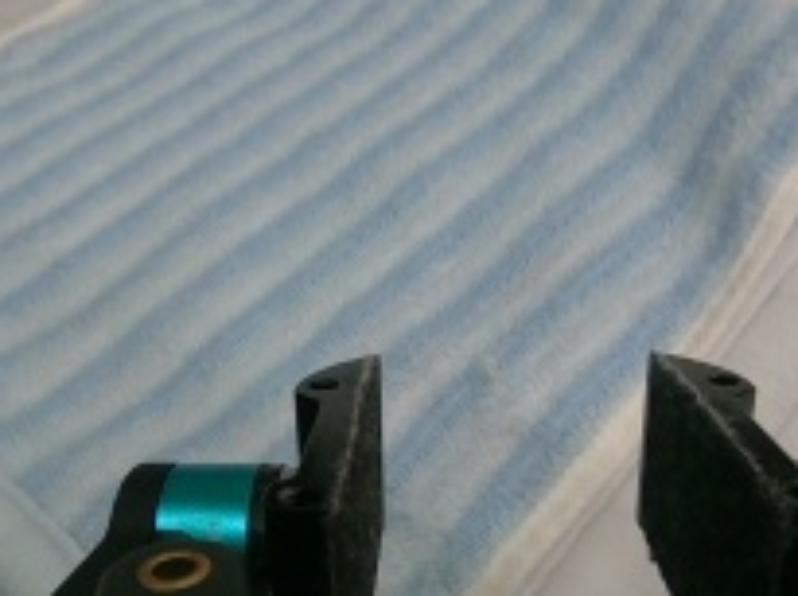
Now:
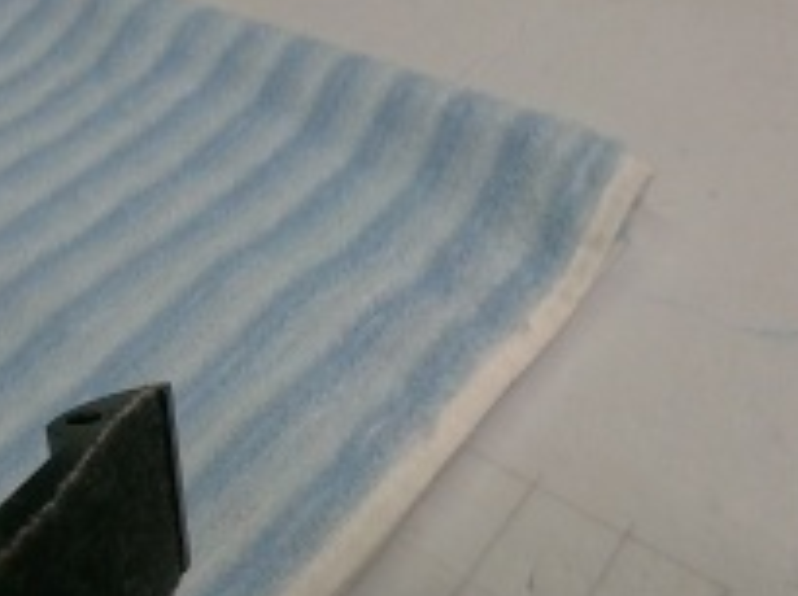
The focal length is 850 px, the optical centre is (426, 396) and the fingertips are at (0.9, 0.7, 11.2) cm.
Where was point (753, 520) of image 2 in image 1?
out of view
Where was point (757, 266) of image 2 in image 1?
out of view
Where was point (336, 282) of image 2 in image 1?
[642, 155]
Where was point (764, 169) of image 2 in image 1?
out of view
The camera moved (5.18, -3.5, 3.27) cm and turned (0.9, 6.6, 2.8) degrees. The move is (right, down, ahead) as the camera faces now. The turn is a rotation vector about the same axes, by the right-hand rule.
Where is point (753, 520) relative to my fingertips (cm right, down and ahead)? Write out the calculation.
Same point in image 1: out of view, so can't triangulate
Estimated depth ~ 15.8 cm
Right of the camera = (x - centre x) * depth / focal length = (753 - 426) * 15.8 / 850 = 6.1 cm
Down from the camera = (y - centre y) * depth / focal length = (520 - 396) * 15.8 / 850 = 2.3 cm
From the fingertips = (right, down, depth) - fingertips = (6.1, 2.3, 15.8) - (0.9, 0.7, 11.2) = (5.2, 1.6, 4.6) cm
If I closed now, would that point be between the fingertips? no
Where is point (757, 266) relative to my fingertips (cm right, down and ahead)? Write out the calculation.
Same point in image 1: out of view, so can't triangulate
Estimated depth ~ 20.1 cm
Right of the camera = (x - centre x) * depth / focal length = (757 - 426) * 20.1 / 850 = 7.8 cm
Down from the camera = (y - centre y) * depth / focal length = (266 - 396) * 20.1 / 850 = -3.1 cm
From the fingertips = (right, down, depth) - fingertips = (7.8, -3.1, 20.1) - (0.9, 0.7, 11.2) = (6.9, -3.8, 8.9) cm
If I closed now, would that point be between the fingertips? no
